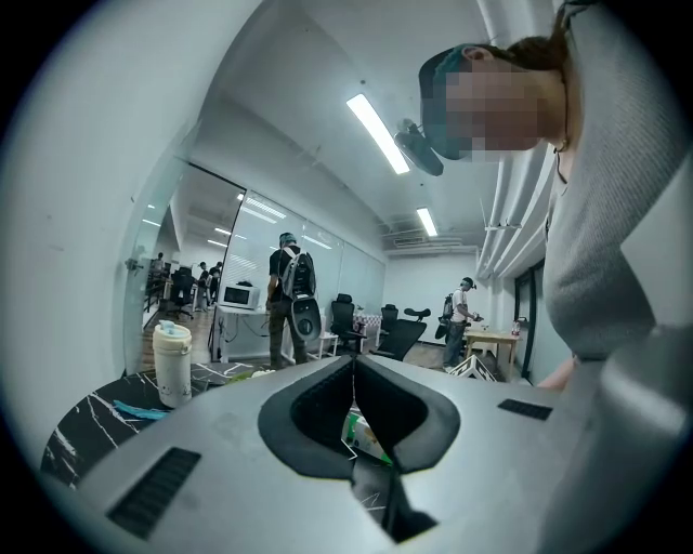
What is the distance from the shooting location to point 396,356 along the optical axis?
1579 mm

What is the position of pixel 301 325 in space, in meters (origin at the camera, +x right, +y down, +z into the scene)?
(-0.501, 0.502, 1.624)

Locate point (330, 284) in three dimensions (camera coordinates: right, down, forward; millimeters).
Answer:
(-383, 144, 3247)

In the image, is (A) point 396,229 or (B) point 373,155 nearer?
(B) point 373,155

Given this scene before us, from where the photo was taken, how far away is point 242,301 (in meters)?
1.633

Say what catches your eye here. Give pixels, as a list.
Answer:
- white tumbler (171, 366)

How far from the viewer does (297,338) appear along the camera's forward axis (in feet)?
5.554

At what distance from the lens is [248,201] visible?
1.949 meters

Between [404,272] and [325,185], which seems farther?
[404,272]

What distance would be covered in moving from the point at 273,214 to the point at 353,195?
200.9 centimetres

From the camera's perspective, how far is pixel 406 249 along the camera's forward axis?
456.8cm

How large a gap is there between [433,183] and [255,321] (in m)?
3.592

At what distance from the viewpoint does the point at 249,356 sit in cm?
174.8

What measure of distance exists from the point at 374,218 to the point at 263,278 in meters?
3.361

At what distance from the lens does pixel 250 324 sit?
5.457ft

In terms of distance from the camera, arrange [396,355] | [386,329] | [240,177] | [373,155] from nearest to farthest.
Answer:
[396,355]
[240,177]
[373,155]
[386,329]

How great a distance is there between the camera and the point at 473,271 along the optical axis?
3646mm

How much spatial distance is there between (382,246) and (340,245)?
6.307ft
